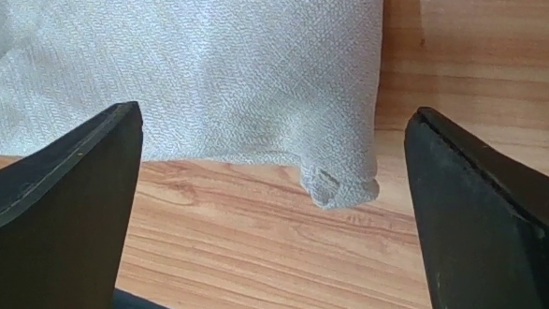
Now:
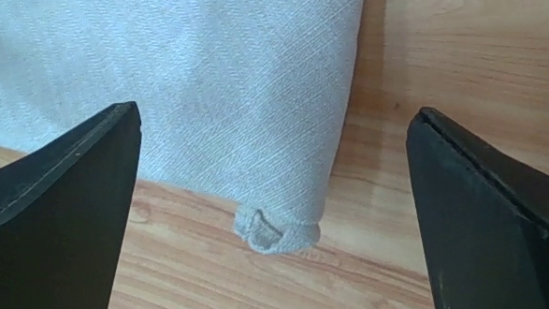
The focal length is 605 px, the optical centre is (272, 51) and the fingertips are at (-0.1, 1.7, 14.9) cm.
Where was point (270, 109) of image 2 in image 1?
[310, 61]
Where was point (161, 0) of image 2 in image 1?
out of view
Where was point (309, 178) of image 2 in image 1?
[359, 134]
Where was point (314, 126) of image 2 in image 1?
[360, 74]
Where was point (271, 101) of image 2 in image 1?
[310, 51]
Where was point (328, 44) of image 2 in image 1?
out of view
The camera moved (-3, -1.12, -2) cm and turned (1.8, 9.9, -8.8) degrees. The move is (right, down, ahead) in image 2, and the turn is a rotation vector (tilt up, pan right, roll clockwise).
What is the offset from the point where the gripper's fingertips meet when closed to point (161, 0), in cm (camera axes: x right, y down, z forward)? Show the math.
In image 1: out of view, so can't triangulate
Estimated depth: about 23.0 cm
Right of the camera = (x - centre x) * depth / focal length = (161 - 272) * 23.0 / 605 = -4.2 cm
Down from the camera = (y - centre y) * depth / focal length = (0 - 51) * 23.0 / 605 = -1.9 cm
From the fingertips = (right, down, depth) - fingertips = (-4.2, -1.9, 23.0) - (-0.1, 1.7, 14.9) = (-4.1, -3.6, 8.1) cm
Would closing now pinch that exact spot? no
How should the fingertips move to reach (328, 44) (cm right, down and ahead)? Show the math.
In image 1: out of view, so can't triangulate
Estimated depth: about 19.9 cm
Right of the camera = (x - centre x) * depth / focal length = (328 - 272) * 19.9 / 605 = 1.8 cm
Down from the camera = (y - centre y) * depth / focal length = (44 - 51) * 19.9 / 605 = -0.2 cm
From the fingertips = (right, down, depth) - fingertips = (1.8, -0.2, 19.9) - (-0.1, 1.7, 14.9) = (1.9, -1.9, 5.0) cm
Would closing now pinch that exact spot? no
